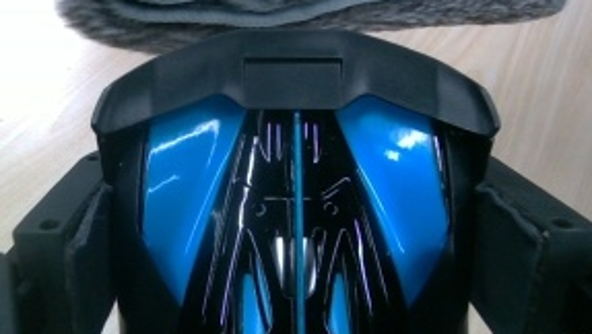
**I want to know how far the car at pixel 194,174 is from the camera. I need it in cm. Roughly is fine. Answer in JSON.**
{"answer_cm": 7}

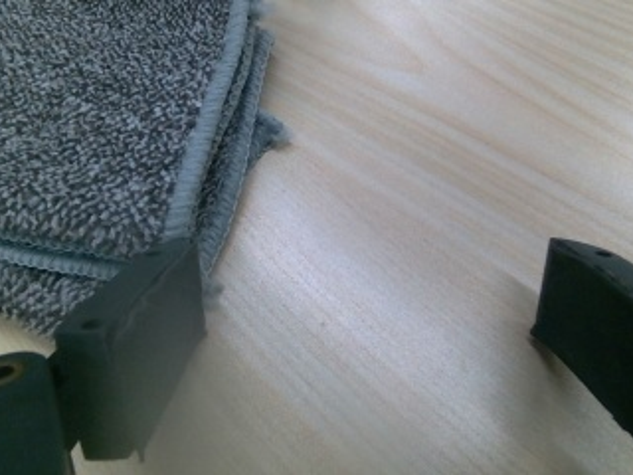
**I want to know how far the point at 32,214 is from the camera. I need it in cm. Roughly is fine. Answer in JSON.**
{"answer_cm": 9}

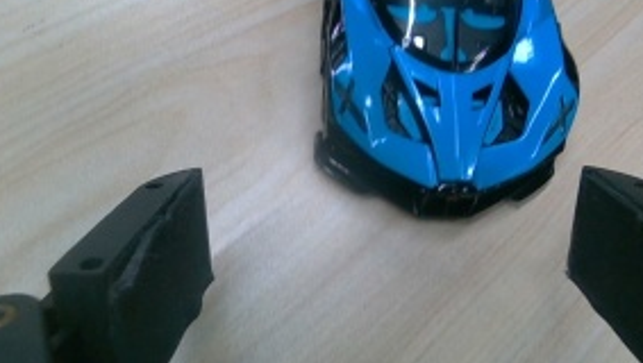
**I want to know how far the car at pixel 444,53 is from the camera. I need it in cm. Roughly is fine. Answer in JSON.**
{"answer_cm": 13}

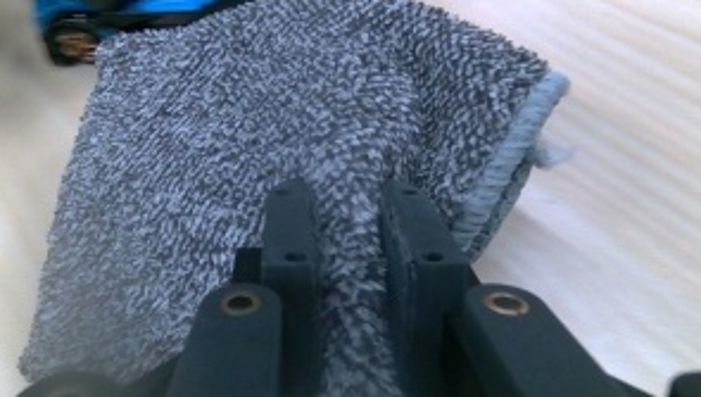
**I want to know how far the cloth at pixel 293,98 is from the camera. I need it in cm. Roughly is fine. Answer in JSON.**
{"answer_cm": 10}

